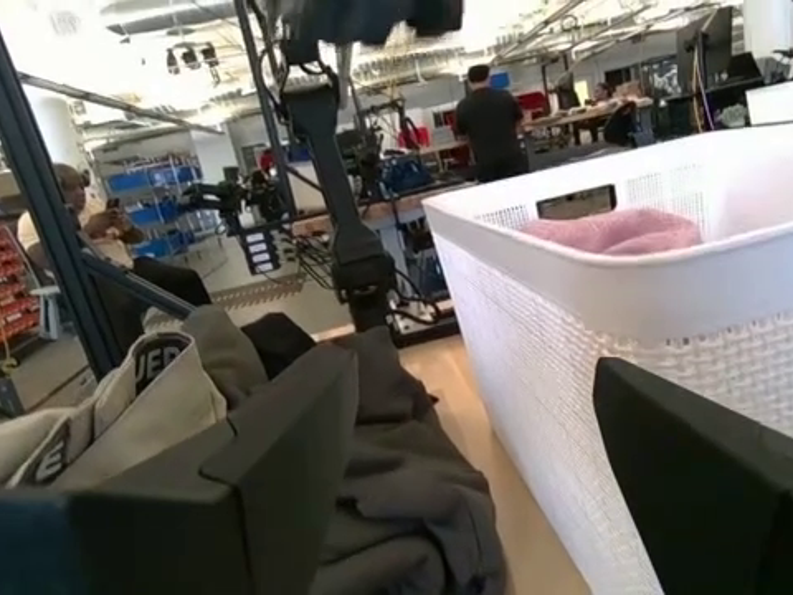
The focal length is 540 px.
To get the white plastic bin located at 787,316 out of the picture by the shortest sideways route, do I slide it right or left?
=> Right
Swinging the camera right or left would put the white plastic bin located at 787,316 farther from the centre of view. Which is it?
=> Left
